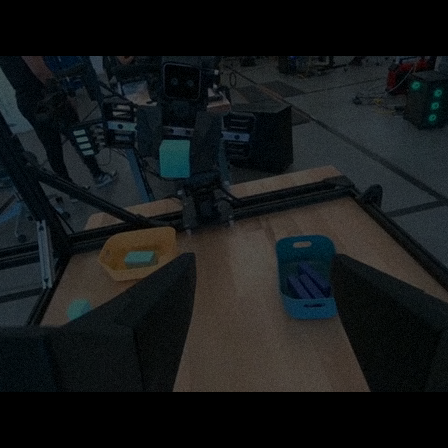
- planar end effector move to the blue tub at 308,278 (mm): right: 124 / down: 222
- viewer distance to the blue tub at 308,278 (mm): 526
